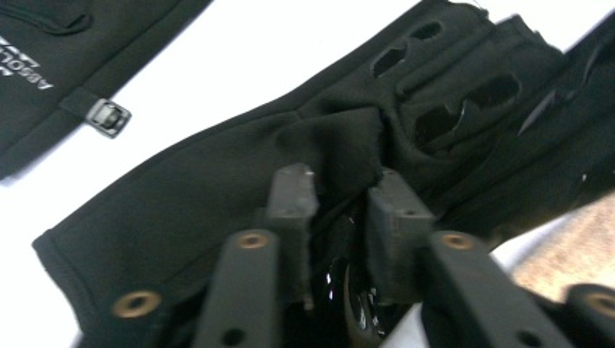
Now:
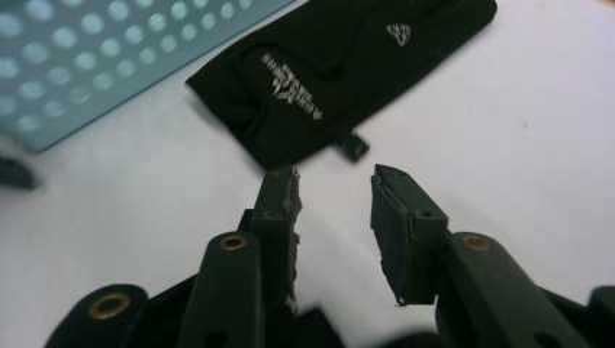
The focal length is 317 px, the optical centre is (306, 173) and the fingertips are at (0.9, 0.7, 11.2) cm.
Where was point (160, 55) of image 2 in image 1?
out of view
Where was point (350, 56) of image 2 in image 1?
out of view
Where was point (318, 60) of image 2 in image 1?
[45, 12]
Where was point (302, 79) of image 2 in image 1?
[19, 43]
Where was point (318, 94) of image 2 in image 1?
[47, 60]
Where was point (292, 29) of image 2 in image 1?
out of view
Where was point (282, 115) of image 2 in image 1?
[3, 95]
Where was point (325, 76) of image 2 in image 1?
[56, 31]
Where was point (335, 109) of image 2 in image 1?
[75, 74]
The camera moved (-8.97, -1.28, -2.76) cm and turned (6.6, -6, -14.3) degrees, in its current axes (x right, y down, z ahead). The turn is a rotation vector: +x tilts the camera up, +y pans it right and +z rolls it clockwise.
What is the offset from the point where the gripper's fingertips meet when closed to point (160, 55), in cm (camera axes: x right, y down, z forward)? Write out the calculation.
Same point in image 1: out of view, so can't triangulate
Depth by eye ≈ 20.0 cm
Right of the camera ≈ -9.4 cm
Down from the camera ≈ -7.5 cm
From the fingertips = (right, down, depth) - fingertips = (-9.4, -7.5, 20.0) - (0.9, 0.7, 11.2) = (-10.3, -8.2, 8.8) cm
Between the fingers? no
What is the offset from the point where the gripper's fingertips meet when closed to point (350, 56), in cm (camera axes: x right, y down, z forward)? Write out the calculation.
Same point in image 1: out of view, so can't triangulate
Depth by eye ≈ 19.2 cm
Right of the camera = (x - centre x) × depth / focal length = (350 - 306) × 19.2 / 317 = 2.7 cm
Down from the camera = (y - centre y) × depth / focal length = (56 - 173) × 19.2 / 317 = -7.1 cm
From the fingertips = (right, down, depth) - fingertips = (2.7, -7.1, 19.2) - (0.9, 0.7, 11.2) = (1.8, -7.8, 8.0) cm
Between the fingers? no
